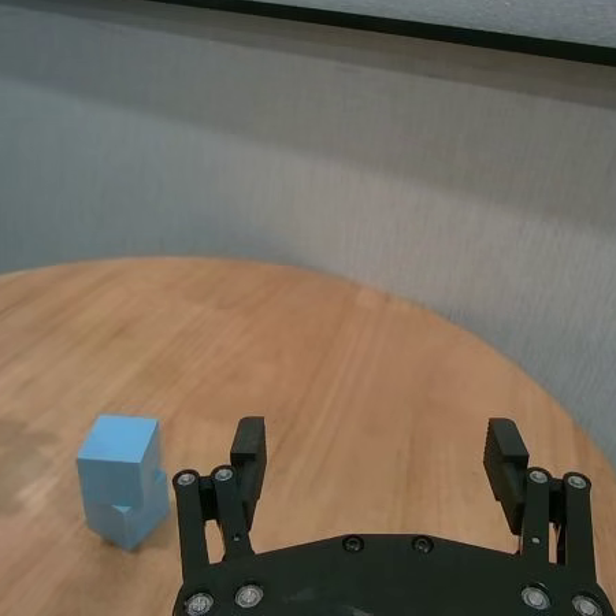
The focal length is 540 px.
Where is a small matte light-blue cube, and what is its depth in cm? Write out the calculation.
Location: (119, 452)
Endpoints: (114, 504), (122, 416)
Span in pixels = √((122 − 114)² + (504 − 416)²) = 88 px
Physical span ≈ 4.1 cm
Depth = focal length × physical span / span in pixels = 540 × 4.1 / 88 = 25.2 cm
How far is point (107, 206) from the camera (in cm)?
72.0
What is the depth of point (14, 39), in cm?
68.3
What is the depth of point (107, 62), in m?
0.622
